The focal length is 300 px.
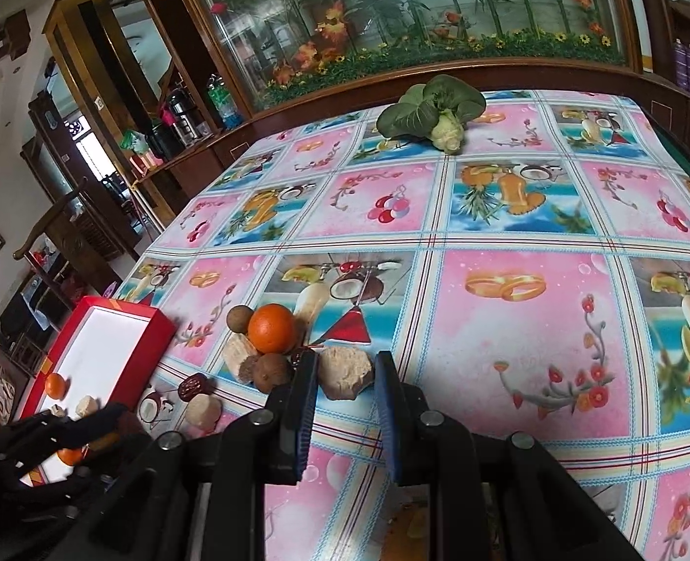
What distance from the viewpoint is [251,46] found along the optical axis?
3.491 ft

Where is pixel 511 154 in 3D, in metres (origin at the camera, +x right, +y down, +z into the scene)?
(0.184, -0.140, 0.277)

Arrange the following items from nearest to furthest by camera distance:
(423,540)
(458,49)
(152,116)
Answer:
(423,540) < (458,49) < (152,116)

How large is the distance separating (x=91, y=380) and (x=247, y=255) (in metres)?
0.244

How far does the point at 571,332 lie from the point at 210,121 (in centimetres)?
173.5

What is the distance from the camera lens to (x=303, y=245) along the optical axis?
0.915 ft

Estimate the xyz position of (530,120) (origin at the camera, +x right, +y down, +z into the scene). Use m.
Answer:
(0.250, -0.216, 0.308)

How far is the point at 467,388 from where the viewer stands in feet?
0.459

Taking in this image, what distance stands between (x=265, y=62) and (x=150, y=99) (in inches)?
45.70

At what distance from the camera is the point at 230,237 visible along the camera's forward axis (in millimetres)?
352

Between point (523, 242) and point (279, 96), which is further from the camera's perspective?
point (279, 96)

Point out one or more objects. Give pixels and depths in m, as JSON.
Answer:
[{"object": "leafy green vegetable", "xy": [431, 109], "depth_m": 0.297}, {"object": "orange", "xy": [271, 329], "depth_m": 0.181}, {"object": "patterned tablecloth", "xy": [519, 355], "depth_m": 0.141}]

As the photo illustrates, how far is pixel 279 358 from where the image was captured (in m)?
0.172

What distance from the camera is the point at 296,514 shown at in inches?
4.70

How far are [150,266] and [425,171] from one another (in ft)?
1.298

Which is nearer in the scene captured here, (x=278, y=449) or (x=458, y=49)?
(x=278, y=449)

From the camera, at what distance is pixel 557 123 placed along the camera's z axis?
287 millimetres

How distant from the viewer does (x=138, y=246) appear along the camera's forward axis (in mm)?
2954
